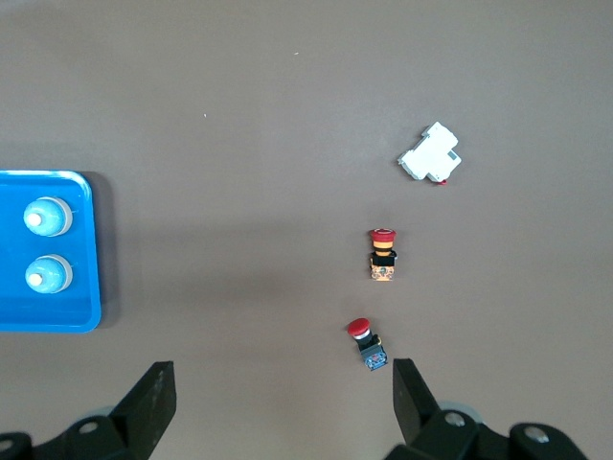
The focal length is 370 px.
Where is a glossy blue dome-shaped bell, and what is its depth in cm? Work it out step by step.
Pixel: (48, 216)
Edges: (48, 196), (48, 236)
Span in the image = 236 - 196 = 40 px
Real span ≈ 6.2 cm
Distance from the camera = focal length × real span / span in the image = 370 × 6.2 / 40 = 57.4 cm
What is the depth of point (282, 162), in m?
0.58
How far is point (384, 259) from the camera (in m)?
0.57
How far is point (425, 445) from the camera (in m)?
0.09
